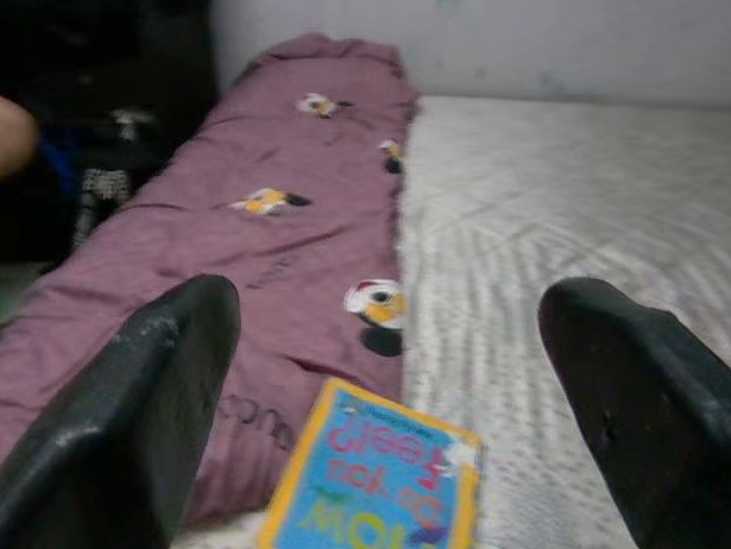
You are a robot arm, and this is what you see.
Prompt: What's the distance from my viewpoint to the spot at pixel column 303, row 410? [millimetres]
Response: 447 millimetres

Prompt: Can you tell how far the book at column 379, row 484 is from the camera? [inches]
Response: 16.1 inches

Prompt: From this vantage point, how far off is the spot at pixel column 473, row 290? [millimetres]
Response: 665 millimetres

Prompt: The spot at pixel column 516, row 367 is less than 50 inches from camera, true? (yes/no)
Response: Yes

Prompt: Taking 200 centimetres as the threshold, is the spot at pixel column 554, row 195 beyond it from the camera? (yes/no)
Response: No

